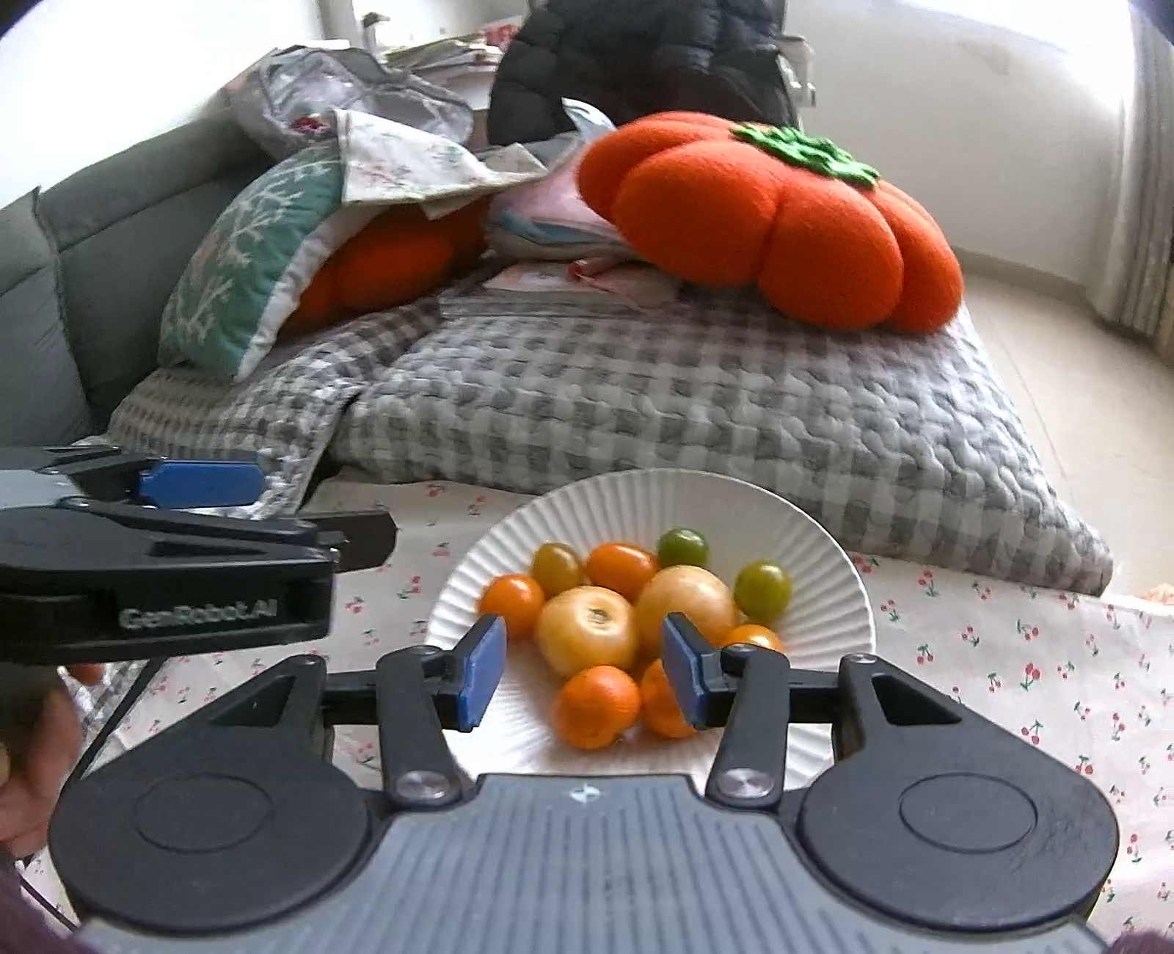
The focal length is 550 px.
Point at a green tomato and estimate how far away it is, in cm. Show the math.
Position in the image: (764, 584)
Edges: (741, 611), (783, 569)
Size in the image = √((783 - 741)² + (611 - 569)²) = 59 px
True size ≈ 2.8 cm
Depth = focal length · true size / size in the image = 550 · 2.8 / 59 = 26.1 cm
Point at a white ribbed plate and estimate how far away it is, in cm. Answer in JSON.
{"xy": [748, 525], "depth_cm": 29.0}
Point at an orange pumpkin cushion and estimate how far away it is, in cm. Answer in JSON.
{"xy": [723, 203], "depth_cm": 33.3}
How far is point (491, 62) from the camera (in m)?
0.99
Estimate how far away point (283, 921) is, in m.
0.03
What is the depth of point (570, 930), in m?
0.04
